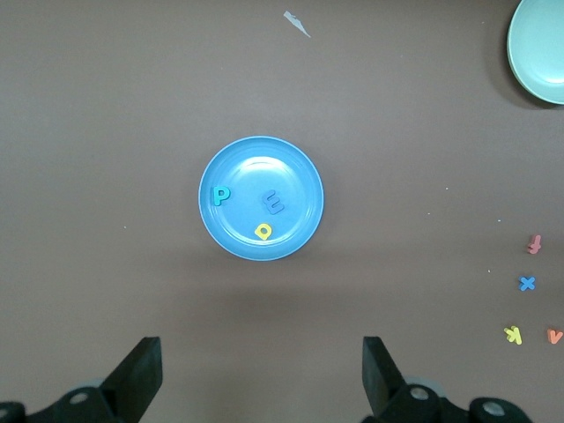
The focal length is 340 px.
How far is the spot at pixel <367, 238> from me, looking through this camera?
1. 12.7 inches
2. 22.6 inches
2
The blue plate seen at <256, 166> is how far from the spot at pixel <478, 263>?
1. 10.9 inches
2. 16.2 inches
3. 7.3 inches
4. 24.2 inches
2
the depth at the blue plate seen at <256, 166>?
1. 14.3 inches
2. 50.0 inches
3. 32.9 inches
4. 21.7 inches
4
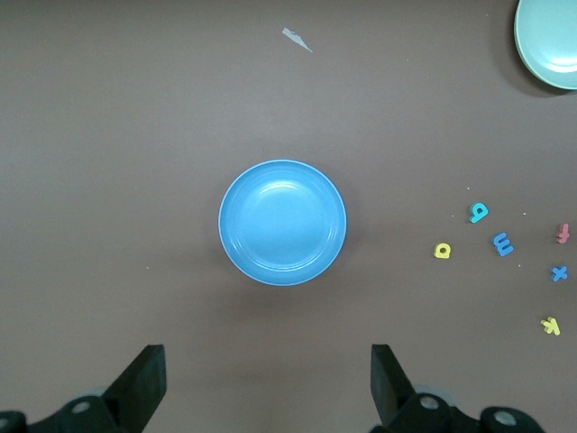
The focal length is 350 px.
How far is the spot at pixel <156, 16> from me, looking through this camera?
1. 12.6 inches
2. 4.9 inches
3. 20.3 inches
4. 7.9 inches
3
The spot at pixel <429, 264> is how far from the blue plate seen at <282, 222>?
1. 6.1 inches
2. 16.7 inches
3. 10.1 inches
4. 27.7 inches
3
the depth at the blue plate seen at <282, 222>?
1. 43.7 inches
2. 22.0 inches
2
